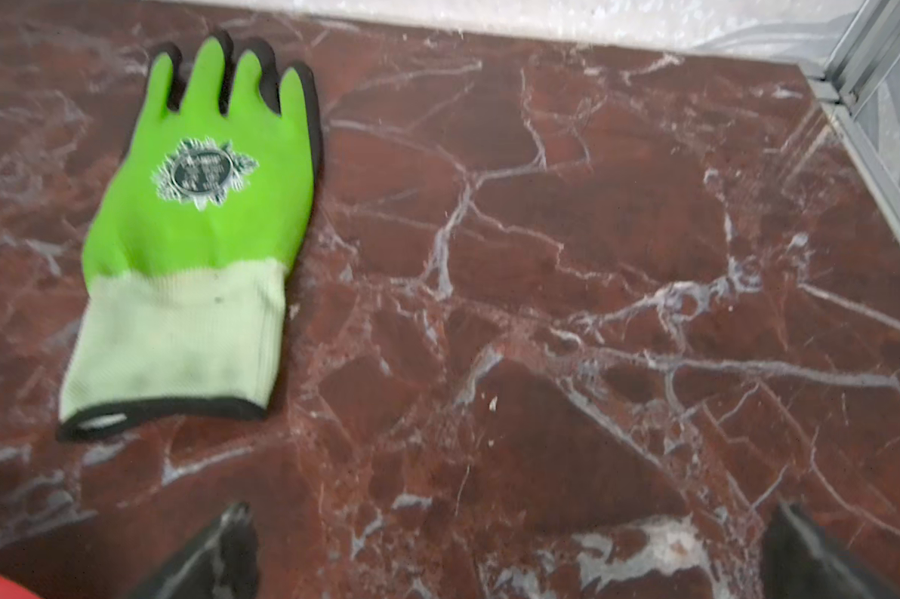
how much to nudge the hand left or right for the green glove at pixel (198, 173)
Report lengths in centimetres. Roughly is fine.
left: 16
What's the remaining forward stroke to the green glove? Report lengths in centimetres. Roughly is fine. Digits only.
18
